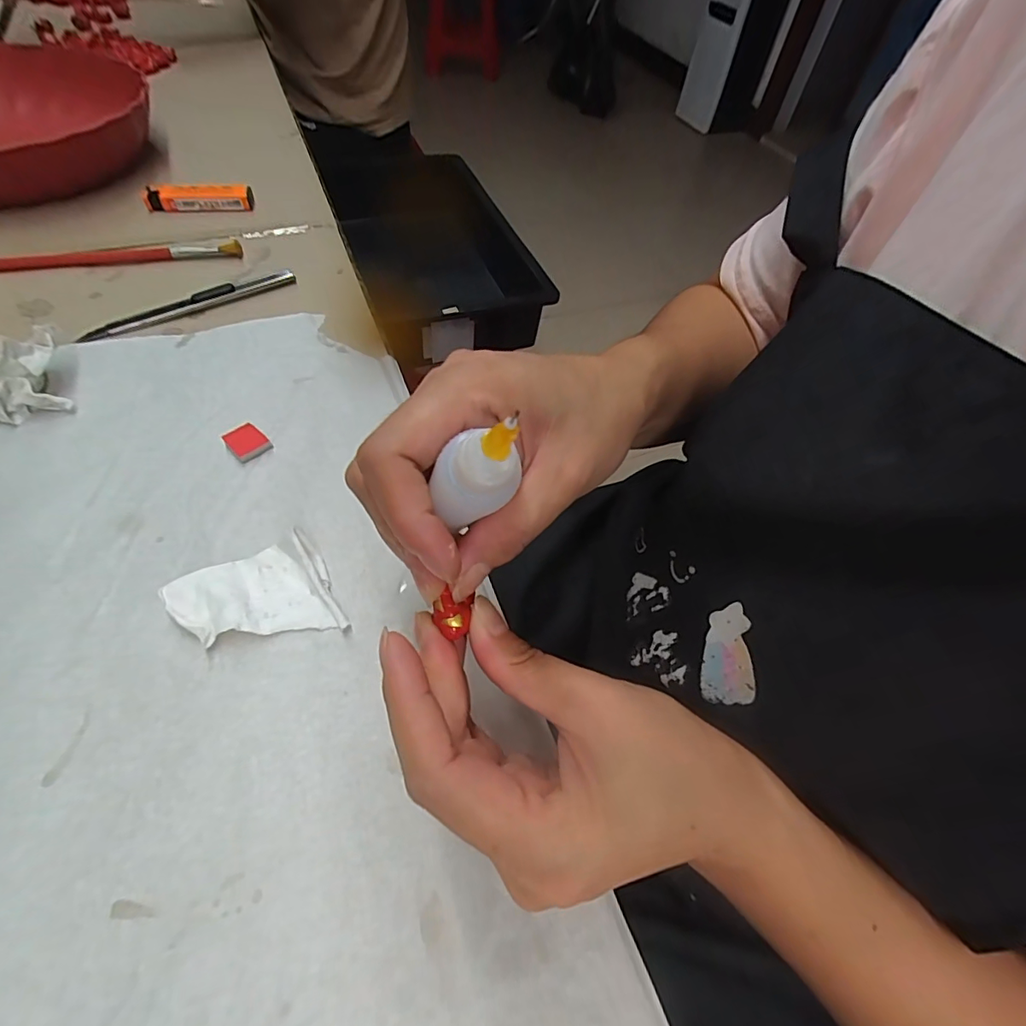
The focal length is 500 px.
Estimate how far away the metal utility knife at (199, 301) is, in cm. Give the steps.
Opposite edges: (77, 339), (293, 273)
True size parallel to the image plane ≈ 15.5 cm
Size in pixels = √((293 − 77)² + (339 − 273)²) = 226 px
Depth = focal length × true size ÷ size in pixels = 500 × 15.5 ÷ 226 = 34.3 cm
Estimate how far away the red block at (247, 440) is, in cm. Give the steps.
Opposite edges: (229, 451), (263, 433)
True size parallel to the image plane ≈ 2.2 cm
Size in pixels = √((263 − 229)² + (451 − 433)²) = 38 px
Depth = focal length × true size ÷ size in pixels = 500 × 2.2 ÷ 38 = 28.9 cm
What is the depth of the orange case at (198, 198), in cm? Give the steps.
Opposite edges: (143, 198), (254, 199)
True size parallel to the image plane ≈ 9.3 cm
Size in pixels = √((254 − 143)² + (199 − 198)²) = 111 px
Depth = focal length × true size ÷ size in pixels = 500 × 9.3 ÷ 111 = 41.9 cm
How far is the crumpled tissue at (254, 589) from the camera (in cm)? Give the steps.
Opposite edges: (171, 619), (322, 558)
True size parallel to the image plane ≈ 7.3 cm
Size in pixels = √((322 − 171)² + (619 − 558)²) = 163 px
Depth = focal length × true size ÷ size in pixels = 500 × 7.3 ÷ 163 = 22.4 cm
